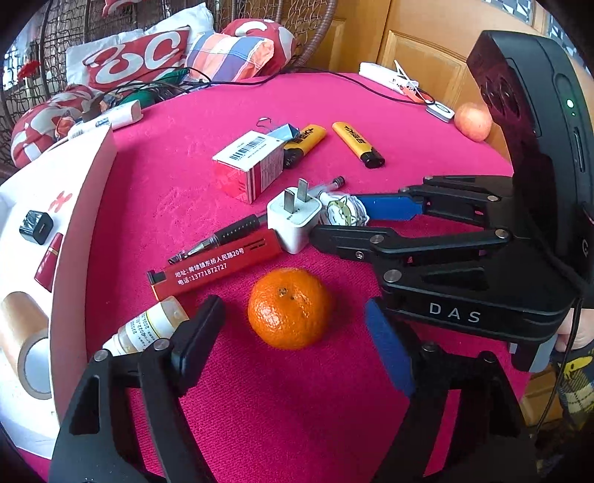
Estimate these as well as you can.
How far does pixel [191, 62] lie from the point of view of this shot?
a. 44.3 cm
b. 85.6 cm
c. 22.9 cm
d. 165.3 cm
a.
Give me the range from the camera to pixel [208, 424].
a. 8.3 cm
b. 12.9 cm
a.
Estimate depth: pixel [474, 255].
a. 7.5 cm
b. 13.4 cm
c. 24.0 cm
a.
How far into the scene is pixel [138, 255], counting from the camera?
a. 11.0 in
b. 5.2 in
b.
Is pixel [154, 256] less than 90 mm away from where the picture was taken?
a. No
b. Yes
a.
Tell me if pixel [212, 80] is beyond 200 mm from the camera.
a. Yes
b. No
a.
